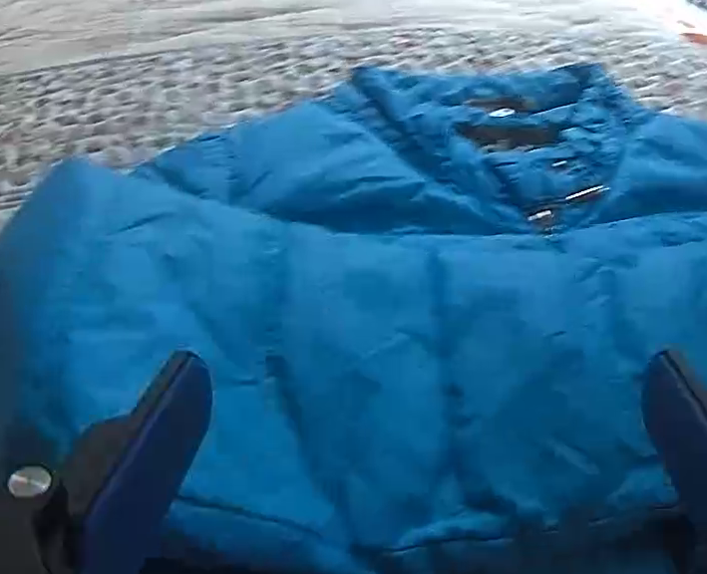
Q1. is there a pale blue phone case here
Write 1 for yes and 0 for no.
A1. 0

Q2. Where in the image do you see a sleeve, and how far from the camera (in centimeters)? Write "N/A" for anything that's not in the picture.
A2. (265,344), 19.9 cm

